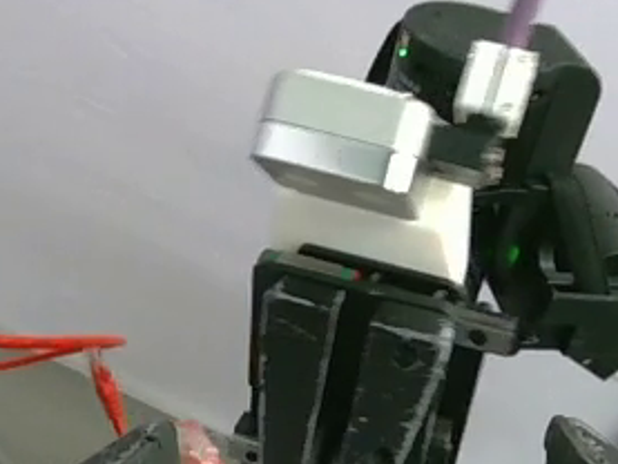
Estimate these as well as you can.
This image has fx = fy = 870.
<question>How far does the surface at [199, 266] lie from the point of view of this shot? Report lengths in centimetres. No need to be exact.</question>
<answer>roughly 79 cm</answer>
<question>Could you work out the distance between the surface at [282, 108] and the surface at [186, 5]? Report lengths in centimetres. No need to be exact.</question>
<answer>roughly 50 cm</answer>
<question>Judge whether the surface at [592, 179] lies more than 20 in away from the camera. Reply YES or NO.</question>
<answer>NO</answer>
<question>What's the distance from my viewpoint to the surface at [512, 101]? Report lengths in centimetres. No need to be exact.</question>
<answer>roughly 22 cm</answer>
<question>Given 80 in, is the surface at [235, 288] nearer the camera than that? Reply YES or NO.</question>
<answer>YES</answer>
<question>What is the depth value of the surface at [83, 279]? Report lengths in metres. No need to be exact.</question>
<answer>roughly 0.81 m</answer>
